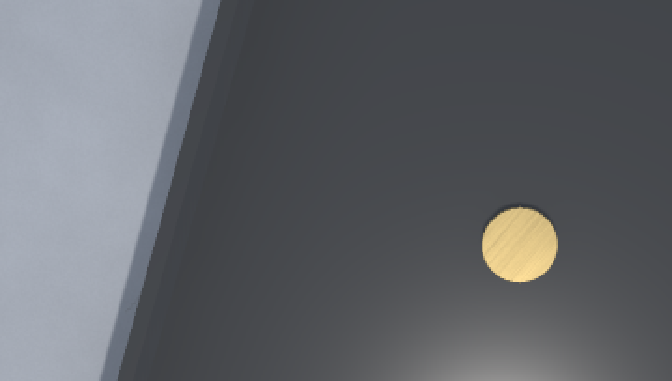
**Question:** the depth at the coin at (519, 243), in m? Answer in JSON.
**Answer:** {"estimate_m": 0.294}

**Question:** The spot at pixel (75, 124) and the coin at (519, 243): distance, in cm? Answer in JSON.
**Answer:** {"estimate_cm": 13.0}

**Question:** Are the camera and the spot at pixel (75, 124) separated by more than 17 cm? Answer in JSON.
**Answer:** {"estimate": true}

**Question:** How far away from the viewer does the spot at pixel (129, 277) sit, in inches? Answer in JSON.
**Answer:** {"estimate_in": 12.3}

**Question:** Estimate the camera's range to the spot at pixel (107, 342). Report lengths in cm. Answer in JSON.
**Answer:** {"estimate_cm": 31.6}

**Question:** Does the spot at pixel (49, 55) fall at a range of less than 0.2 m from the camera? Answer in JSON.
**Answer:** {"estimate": false}

